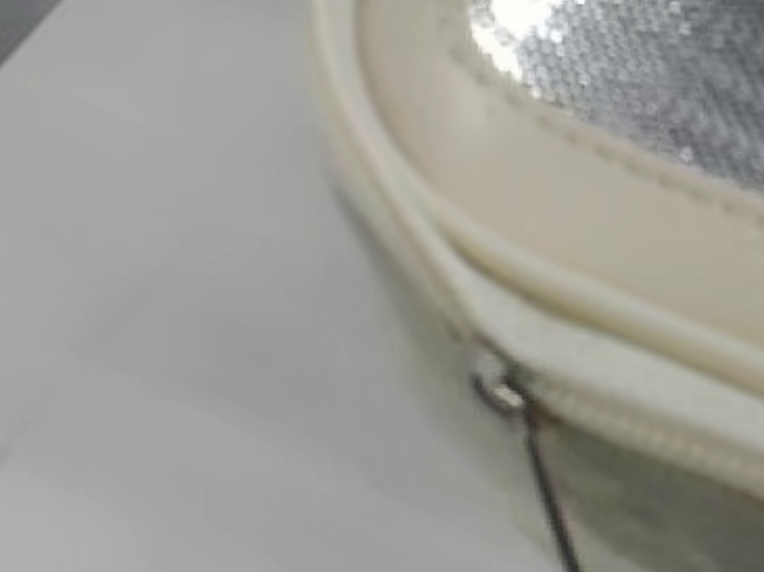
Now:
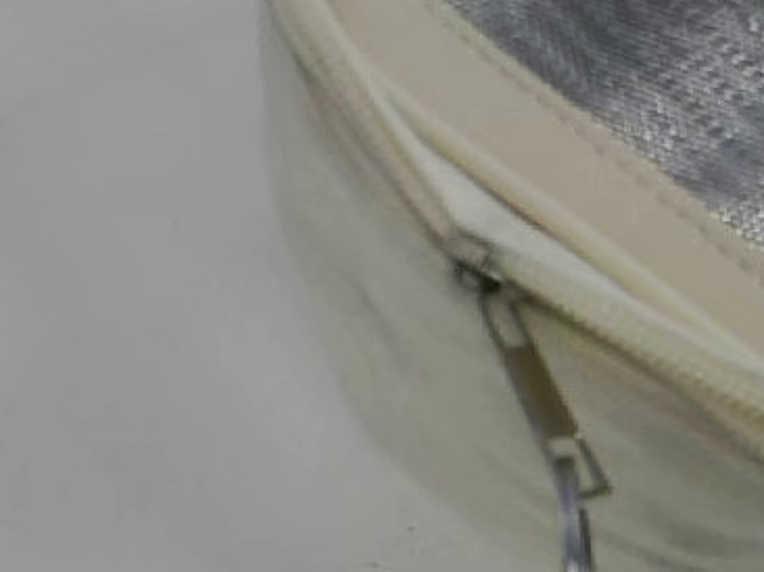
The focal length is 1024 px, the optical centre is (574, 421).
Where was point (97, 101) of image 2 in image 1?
[95, 367]
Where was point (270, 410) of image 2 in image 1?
out of view
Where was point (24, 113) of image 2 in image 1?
[16, 416]
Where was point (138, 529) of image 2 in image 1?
out of view
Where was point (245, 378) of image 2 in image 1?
out of view
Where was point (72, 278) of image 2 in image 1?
out of view
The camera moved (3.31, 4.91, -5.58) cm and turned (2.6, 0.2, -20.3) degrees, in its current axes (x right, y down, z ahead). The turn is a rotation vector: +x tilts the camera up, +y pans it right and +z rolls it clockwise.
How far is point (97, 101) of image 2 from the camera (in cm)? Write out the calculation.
Match in image 1: (95, 367)
Lens distortion: small
Without the rotation = (95, 367) rotated by (-2.6, -0.2, 20.3) degrees = (133, 250)
Shift in y = 250 - 101 = 149 px
Pixels from centre = 250 - 421 = -171 px
Depth = (focal length * move down - pixels from centre * move ahead) / shift = (1024 * 4.91 - (-171) * (-5.58)) / 149 = (5027.84 - 954.18) / 149 = 4073.66 / 149 = 27.3 cm
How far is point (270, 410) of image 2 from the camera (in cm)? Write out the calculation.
Match in image 1: out of view, so can't triangulate
Estimated depth ≈ 23.5 cm
